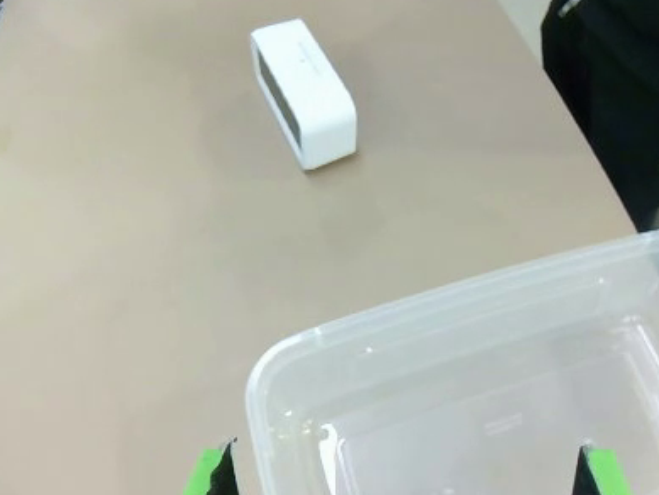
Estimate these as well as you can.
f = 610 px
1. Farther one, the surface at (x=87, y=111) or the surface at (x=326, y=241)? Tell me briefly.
The surface at (x=87, y=111) is more distant.
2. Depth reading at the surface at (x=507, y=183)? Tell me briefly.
Looks like 51.6 centimetres.
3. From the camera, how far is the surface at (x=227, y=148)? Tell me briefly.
It's 55.2 centimetres away.
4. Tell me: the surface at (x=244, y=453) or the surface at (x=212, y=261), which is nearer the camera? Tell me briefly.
Going with the surface at (x=244, y=453).
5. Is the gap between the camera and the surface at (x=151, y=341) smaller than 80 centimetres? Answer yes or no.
Yes.
